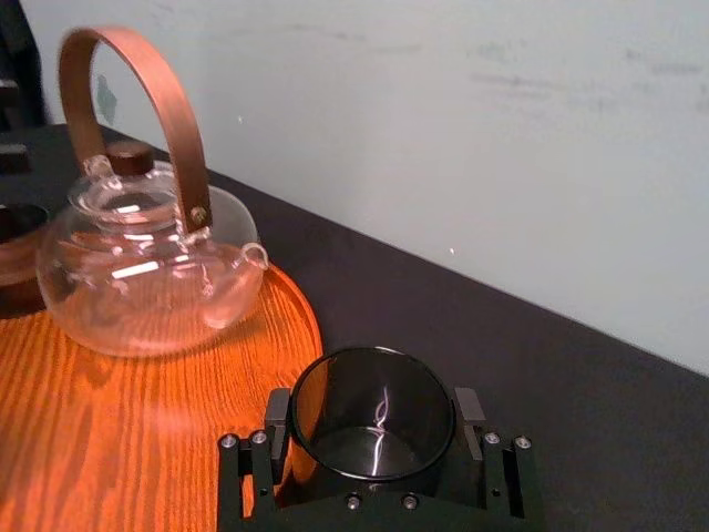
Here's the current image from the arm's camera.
Is the distance from the camera to point (665,234) smaller than the distance from the camera to point (191,205)?
nope
Is the distance from the camera to point (540,433) smaller than the distance from the camera to point (291,181)?
yep
Is the distance from the camera to point (487,451) smaller than the distance from the camera to point (222,387)?
yep
